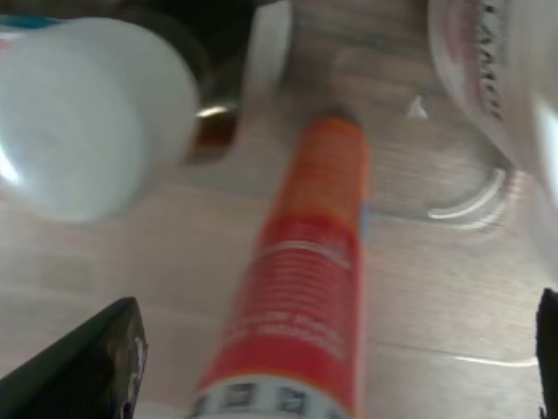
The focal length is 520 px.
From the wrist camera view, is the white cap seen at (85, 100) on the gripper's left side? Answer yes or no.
Yes.
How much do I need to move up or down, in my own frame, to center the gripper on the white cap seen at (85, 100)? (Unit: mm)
Approximately 45 mm up.
